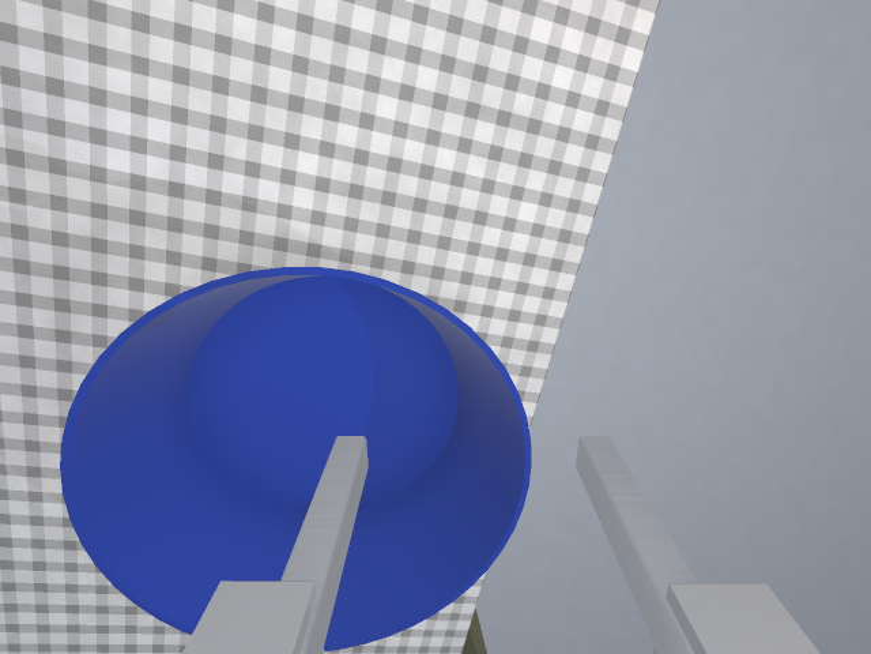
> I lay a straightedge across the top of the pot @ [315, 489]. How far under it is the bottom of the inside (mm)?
99
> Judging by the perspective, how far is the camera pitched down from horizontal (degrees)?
70
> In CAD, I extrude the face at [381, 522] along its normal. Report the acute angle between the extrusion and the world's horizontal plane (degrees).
12
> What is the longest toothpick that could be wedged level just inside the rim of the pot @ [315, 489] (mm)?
246
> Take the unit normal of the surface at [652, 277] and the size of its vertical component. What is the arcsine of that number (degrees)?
90
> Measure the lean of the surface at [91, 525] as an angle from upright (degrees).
11
